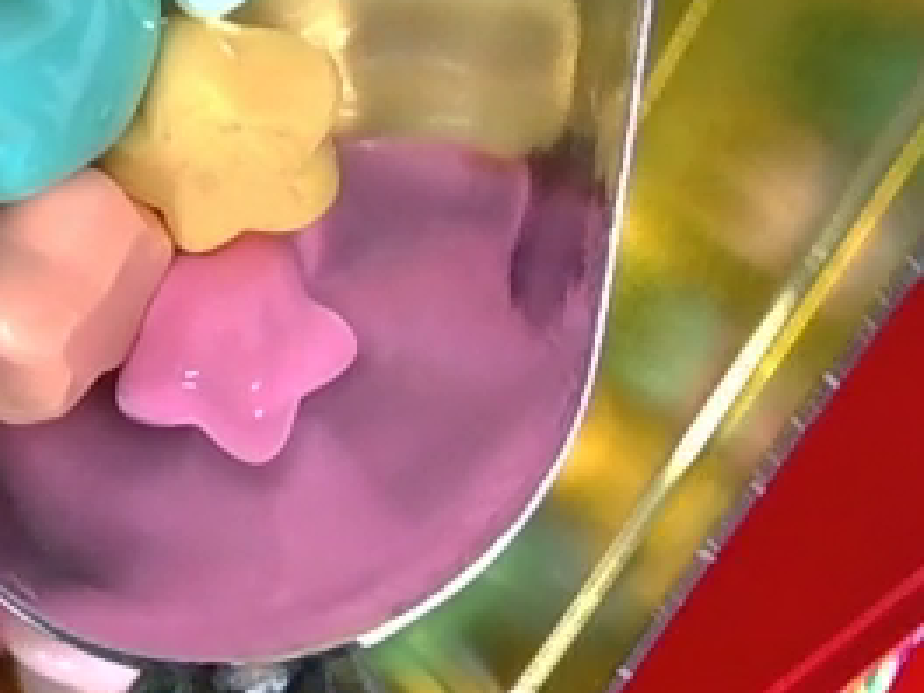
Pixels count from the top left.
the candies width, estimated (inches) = 0.7
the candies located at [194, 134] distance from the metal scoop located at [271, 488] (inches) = 1.3
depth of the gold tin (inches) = 7.0
